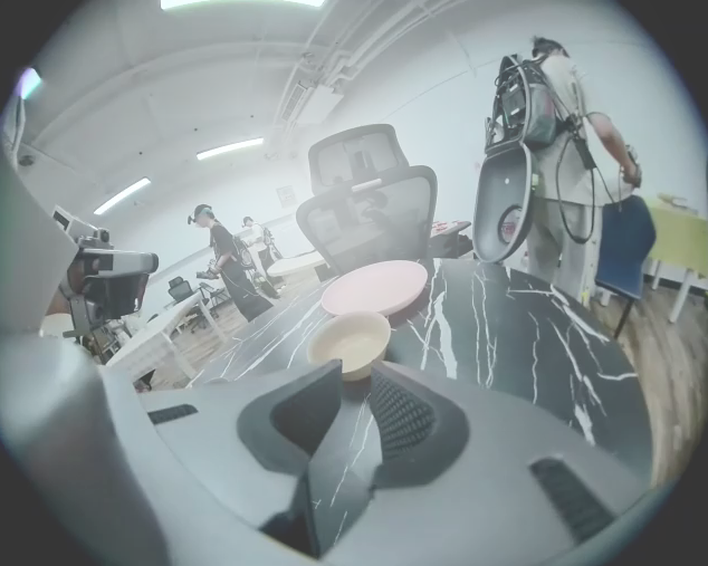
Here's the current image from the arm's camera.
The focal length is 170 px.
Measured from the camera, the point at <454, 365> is 0.6 feet away.
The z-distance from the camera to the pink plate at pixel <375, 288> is 1.4 feet.
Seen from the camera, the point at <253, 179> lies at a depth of 11.5 feet.
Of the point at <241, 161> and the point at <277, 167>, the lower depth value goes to the point at <241, 161>.
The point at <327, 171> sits 1.6 feet from the camera.
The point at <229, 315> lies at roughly 9.4 feet from the camera.
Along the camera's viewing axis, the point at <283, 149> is 11.7 feet out.
